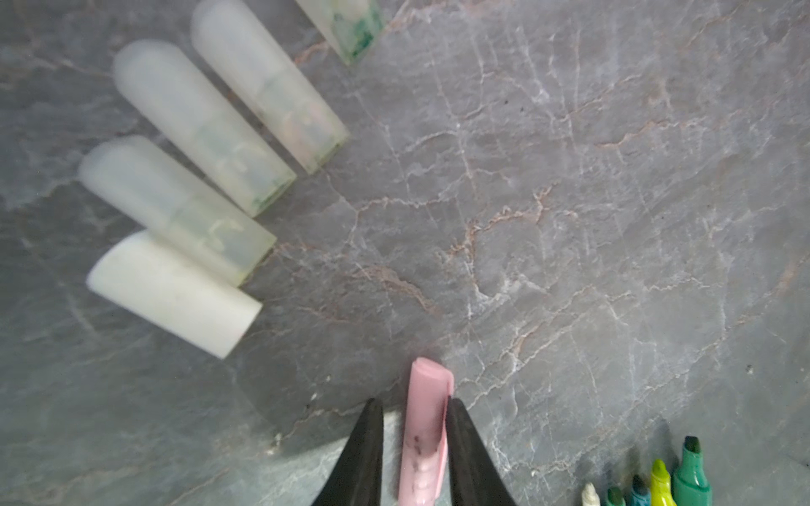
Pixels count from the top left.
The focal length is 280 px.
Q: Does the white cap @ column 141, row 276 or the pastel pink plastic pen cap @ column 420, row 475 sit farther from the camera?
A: pastel pink plastic pen cap
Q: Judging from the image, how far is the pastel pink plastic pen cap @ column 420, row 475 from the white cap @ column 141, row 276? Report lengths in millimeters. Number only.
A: 99
